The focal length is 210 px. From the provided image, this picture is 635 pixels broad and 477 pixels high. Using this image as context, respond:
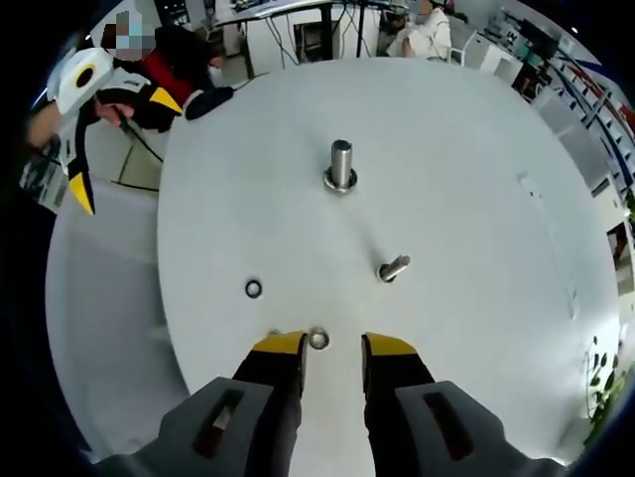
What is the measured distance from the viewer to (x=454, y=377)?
0.156 meters

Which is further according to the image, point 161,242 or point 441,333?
point 161,242

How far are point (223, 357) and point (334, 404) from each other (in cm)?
11.9

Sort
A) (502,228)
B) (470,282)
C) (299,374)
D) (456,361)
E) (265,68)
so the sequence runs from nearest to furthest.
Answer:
(299,374)
(456,361)
(470,282)
(502,228)
(265,68)

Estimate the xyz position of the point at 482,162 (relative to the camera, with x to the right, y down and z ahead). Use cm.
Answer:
(25.1, -12.8, 24.8)

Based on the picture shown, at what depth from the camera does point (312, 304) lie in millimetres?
191

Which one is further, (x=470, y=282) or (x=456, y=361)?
(x=470, y=282)

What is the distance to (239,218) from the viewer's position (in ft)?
0.735

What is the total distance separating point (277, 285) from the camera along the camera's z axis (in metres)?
0.198

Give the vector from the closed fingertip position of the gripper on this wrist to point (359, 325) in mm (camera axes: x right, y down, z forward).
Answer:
(28, 14, 57)

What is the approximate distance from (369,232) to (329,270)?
0.187 feet

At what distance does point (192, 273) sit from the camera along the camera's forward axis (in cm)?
20.4

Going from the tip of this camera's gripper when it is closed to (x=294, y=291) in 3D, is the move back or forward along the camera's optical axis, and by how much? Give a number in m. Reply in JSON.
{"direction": "forward", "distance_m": 0.070}

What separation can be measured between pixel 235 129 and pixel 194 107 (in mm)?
139

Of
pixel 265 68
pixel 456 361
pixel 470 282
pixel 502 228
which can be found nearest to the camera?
pixel 456 361

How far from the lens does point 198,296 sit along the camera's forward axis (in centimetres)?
19.5

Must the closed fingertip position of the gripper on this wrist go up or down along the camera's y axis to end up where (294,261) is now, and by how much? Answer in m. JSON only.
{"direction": "up", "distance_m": 0.043}

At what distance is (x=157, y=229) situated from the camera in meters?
0.229

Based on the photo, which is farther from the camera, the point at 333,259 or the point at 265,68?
the point at 265,68

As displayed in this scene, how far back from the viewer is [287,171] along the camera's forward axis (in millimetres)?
243

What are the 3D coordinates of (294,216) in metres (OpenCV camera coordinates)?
(-0.033, -0.028, 0.222)

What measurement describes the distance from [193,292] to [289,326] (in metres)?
0.115

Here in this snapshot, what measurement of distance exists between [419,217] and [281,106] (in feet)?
0.908

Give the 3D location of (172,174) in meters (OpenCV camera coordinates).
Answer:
(-0.243, -0.109, 0.258)

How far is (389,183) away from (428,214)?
0.058 m

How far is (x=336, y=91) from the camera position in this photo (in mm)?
305

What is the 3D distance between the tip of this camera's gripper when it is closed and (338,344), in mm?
61
